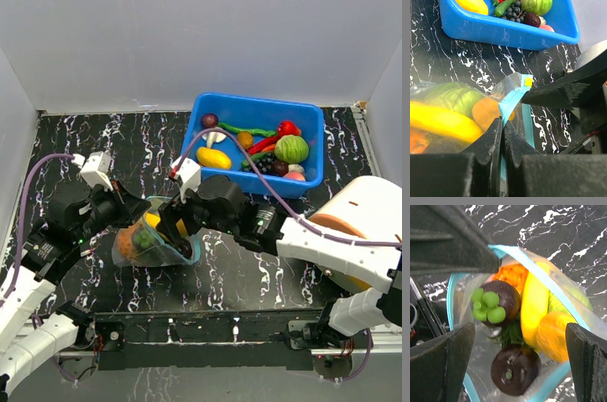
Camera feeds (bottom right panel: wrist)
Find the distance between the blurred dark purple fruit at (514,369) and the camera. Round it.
roughly 21 centimeters
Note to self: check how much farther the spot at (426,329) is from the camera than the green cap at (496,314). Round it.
roughly 20 centimeters
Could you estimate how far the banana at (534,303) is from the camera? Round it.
roughly 23 centimeters
